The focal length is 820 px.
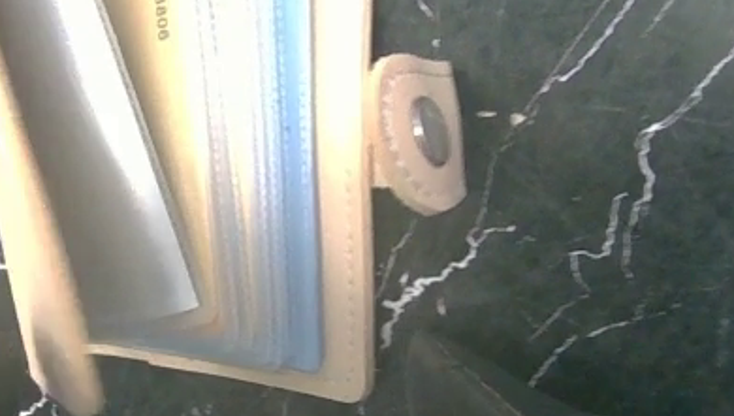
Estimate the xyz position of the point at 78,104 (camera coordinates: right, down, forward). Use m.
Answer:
(-0.055, -0.020, 0.148)

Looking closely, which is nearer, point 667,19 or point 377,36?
point 667,19

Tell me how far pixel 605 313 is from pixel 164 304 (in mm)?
81

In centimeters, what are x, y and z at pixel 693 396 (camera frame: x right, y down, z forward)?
(5.0, 3.0, 13.7)

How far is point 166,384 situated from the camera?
185 millimetres

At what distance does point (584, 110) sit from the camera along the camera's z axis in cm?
14.1

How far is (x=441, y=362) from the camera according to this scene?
13.1cm

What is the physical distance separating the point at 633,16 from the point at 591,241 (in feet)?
0.118

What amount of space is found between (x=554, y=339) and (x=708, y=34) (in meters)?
0.053

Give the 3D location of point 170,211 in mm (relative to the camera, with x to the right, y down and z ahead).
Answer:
(-39, 1, 156)

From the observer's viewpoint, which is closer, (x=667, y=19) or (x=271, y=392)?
(x=667, y=19)

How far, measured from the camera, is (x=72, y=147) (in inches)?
5.96

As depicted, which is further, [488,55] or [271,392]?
[271,392]

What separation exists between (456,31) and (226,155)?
0.049 meters

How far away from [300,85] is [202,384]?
7.3cm

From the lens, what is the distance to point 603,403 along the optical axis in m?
0.143

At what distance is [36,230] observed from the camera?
13.1 cm

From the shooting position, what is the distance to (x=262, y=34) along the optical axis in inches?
6.04

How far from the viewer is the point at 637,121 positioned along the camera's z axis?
13.8 cm

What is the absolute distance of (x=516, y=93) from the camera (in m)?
0.145
